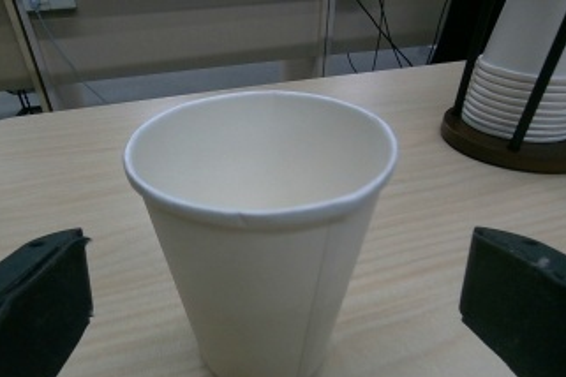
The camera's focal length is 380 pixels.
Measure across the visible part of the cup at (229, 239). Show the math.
Physical size: about 9.0 cm
Opposite edges: (196, 334), (283, 92)
Size in pixels = sqrt((283 - 196)^2 + (334 - 92)^2) = 257 px
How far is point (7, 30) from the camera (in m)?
1.377
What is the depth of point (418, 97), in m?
0.376
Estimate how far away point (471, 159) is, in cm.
27.3
